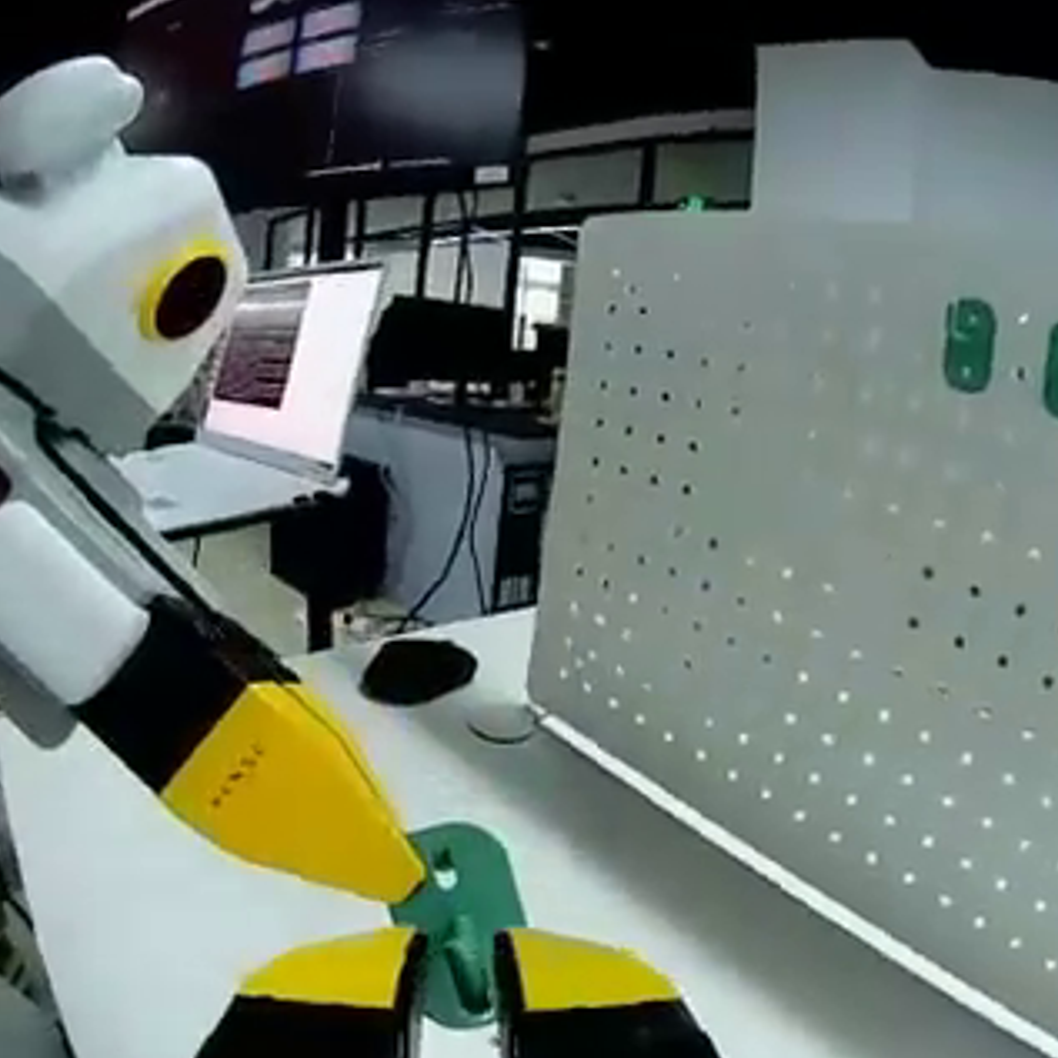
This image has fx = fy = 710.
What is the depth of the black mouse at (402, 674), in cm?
59.4
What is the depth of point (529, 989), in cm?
8.4
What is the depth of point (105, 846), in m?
0.354
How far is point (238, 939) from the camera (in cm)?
30.9
